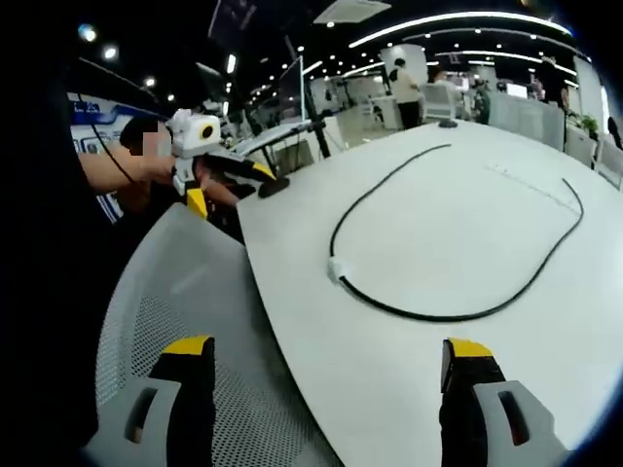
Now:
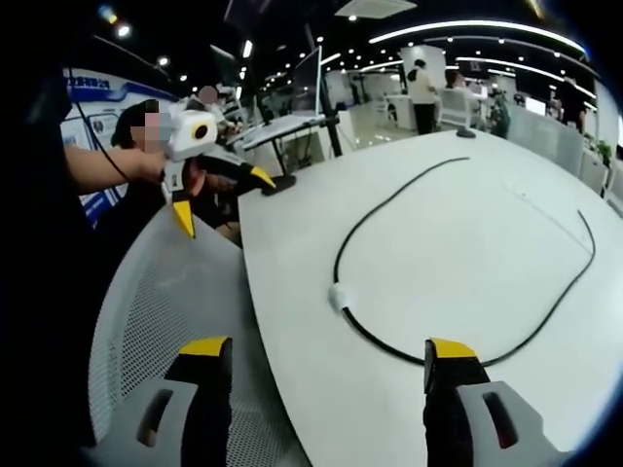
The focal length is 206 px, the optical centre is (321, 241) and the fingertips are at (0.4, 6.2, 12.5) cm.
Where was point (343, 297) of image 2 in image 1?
[340, 268]
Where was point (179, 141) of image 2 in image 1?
[188, 141]
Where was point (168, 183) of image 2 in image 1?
[181, 175]
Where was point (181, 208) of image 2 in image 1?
[195, 194]
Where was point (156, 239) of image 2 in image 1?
[164, 236]
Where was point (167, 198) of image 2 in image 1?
[180, 189]
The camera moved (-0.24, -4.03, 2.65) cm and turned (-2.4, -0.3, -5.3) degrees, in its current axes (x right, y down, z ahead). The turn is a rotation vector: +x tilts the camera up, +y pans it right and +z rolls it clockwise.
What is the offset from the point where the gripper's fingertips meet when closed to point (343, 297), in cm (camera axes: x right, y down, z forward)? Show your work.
Match in image 1: (340, 268)
Lens distortion: small
Without the rotation = (340, 268) rotated by (2.4, 0.3, 5.3) degrees = (339, 261)
Disparity in y = 261 - 297 = -36 px
Pixels from centre = 261 - 241 = 20 px
Depth = (focal length * move down - pixels from centre * move ahead) / disparity = (206 * (-4.03) - 20 * 2.65) / (-36) = (-830.18 - 53) / (-36) = -883.18 / (-36) = 24.5 cm
Right of the camera: about 2.8 cm
Down from the camera: about 6.9 cm
From the fingertips = (right, down, depth) - fingertips = (2.8, 6.9, 24.5) - (0.4, 6.2, 12.5) = (2.4, 0.7, 12.0) cm
Between the fingers? no
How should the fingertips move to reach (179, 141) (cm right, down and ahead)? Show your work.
Match in image 1: (188, 141)
Lens distortion: too large to triangulate
Estimated depth: about 17.5 cm
Right of the camera: about -16.3 cm
Down from the camera: about -11.5 cm
From the fingertips = (right, down, depth) - fingertips = (-16.3, -11.5, 17.5) - (0.4, 6.2, 12.5) = (-16.7, -17.7, 5.0) cm
Between the fingers? no
